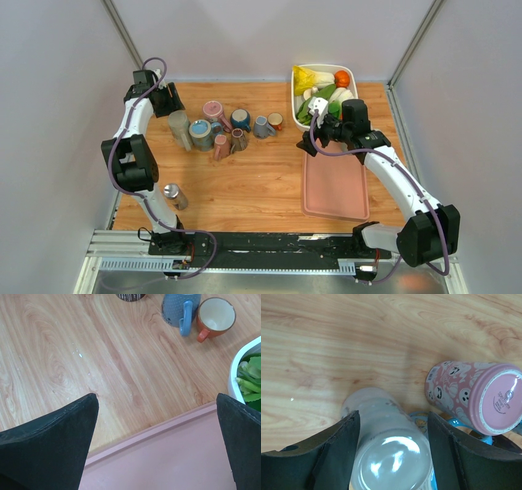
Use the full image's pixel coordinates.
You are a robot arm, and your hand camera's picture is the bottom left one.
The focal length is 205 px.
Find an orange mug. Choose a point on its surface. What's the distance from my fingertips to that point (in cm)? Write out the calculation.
Where the fingertips would meet: at (150, 399), depth ≈ 14.9 cm
Orange mug: at (215, 315), depth ≈ 34.4 cm
Forward = object depth − fingertip depth = 34.4 − 14.9 = 19.5 cm
Right of the fingertips ≈ 10.1 cm
Down from the fingertips ≈ -11.8 cm
Straight-line distance = √(forward² + right² + down²) = √(19.5² + 10.1² + (-11.8)²) = 24.9 cm
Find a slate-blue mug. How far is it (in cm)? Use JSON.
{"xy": [182, 297], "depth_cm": 31.4}
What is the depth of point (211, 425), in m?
0.339
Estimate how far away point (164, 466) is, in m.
0.320
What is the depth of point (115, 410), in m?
0.348
